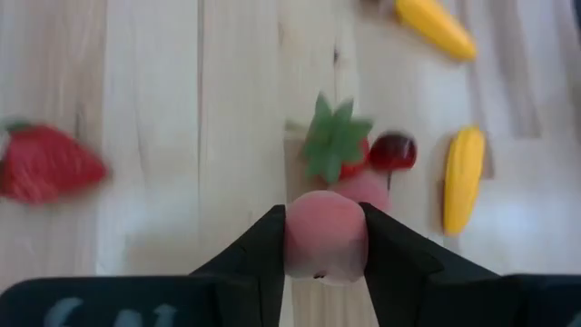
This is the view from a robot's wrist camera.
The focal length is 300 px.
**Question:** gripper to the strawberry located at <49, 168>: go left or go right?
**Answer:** Left.

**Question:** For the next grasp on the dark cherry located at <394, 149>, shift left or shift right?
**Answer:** Right.

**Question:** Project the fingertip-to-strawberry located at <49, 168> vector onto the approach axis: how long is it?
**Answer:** 7 mm.

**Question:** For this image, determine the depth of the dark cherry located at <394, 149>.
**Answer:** 149 mm.

